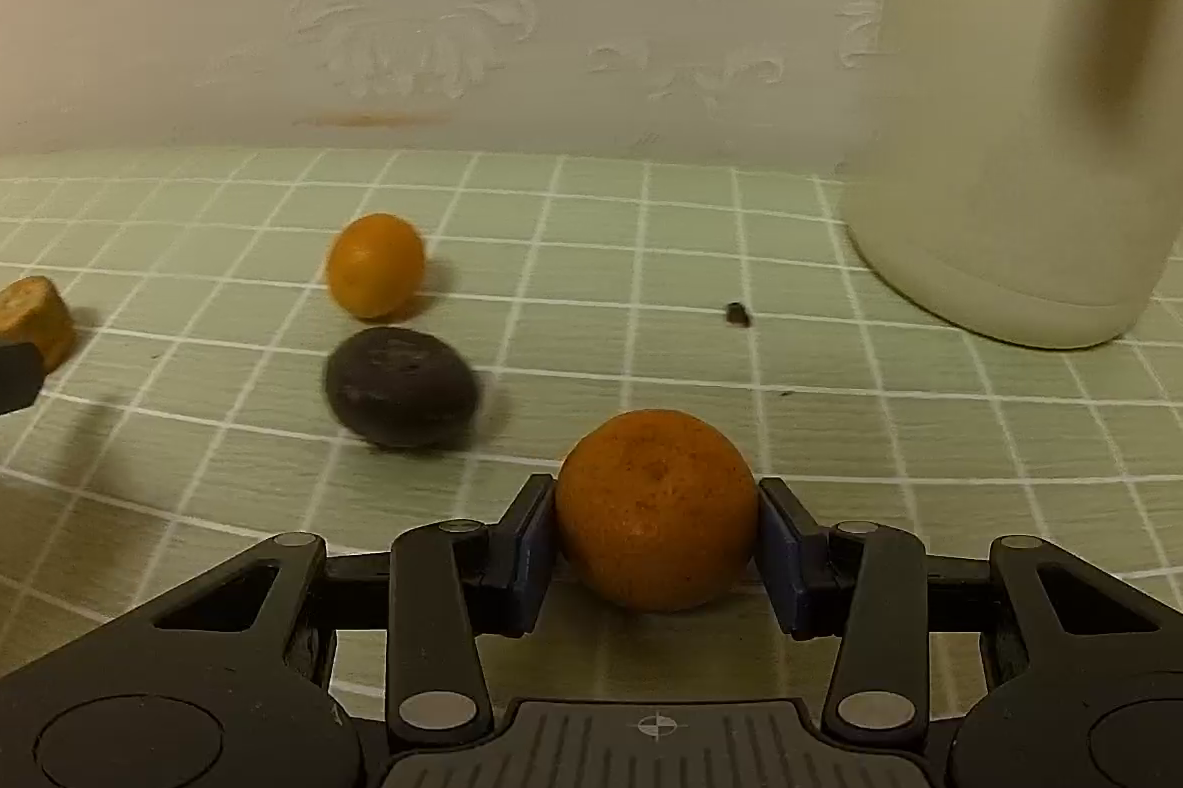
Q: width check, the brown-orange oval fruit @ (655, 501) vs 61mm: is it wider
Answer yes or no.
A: No
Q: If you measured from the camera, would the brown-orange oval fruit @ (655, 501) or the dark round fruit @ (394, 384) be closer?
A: The brown-orange oval fruit
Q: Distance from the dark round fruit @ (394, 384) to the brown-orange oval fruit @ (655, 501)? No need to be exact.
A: Around 0.09m
